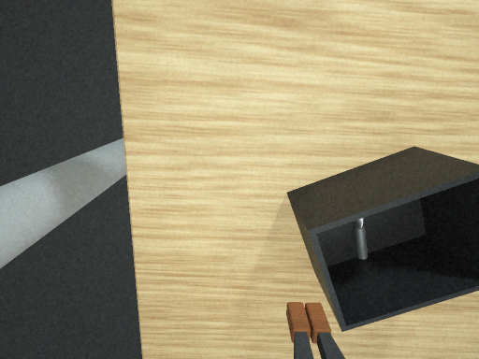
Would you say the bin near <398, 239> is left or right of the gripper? Right.
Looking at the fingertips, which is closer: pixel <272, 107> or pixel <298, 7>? Pixel <272, 107>.
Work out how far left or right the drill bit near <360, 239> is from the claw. 3.1 inches right.
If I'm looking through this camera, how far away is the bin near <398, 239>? 9.5 inches.
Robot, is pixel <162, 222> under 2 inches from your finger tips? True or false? False.
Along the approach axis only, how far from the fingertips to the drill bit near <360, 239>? 4.4 inches.
